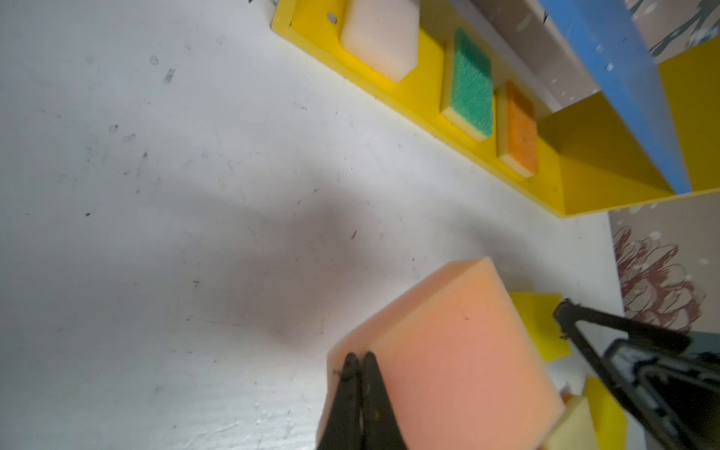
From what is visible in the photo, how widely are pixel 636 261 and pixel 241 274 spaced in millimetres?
846

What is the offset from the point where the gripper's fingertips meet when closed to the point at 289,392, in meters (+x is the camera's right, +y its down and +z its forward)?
(-0.043, 0.053, 0.068)

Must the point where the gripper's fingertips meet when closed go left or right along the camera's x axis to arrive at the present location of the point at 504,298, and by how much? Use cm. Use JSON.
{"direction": "right", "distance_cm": 7.5}

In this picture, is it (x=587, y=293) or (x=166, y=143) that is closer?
(x=166, y=143)

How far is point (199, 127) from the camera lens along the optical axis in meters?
0.16

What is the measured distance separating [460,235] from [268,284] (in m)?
0.21

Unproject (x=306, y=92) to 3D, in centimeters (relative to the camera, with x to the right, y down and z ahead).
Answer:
(-4.3, -10.0, 21.2)

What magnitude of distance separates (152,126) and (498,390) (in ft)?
0.73

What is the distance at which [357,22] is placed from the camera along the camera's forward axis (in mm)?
211

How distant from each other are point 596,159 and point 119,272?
0.60 meters

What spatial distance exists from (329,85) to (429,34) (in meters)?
0.17

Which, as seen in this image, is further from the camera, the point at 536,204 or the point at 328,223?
the point at 536,204

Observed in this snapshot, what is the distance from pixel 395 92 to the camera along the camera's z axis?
253 mm

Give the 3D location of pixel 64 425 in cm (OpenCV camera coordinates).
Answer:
(-13.0, 8.5, 11.2)

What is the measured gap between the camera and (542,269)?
1.227ft

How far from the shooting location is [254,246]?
167 millimetres

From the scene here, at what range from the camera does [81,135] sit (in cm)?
13.2

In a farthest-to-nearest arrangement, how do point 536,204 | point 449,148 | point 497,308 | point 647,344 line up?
point 536,204, point 449,148, point 647,344, point 497,308

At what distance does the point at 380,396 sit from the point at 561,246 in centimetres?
49.1

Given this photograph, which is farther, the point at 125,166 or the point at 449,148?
the point at 449,148

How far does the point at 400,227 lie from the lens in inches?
9.45

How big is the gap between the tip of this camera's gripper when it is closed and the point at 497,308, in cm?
7.6

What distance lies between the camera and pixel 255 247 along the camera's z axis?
0.17 m

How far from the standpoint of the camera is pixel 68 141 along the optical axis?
0.13 metres

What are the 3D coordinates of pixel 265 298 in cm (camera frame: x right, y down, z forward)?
(-6.1, 4.8, 16.5)

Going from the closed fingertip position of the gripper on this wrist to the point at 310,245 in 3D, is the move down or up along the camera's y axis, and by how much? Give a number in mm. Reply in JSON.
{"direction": "up", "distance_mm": 33}

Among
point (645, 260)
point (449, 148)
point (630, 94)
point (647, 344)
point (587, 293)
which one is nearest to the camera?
point (647, 344)
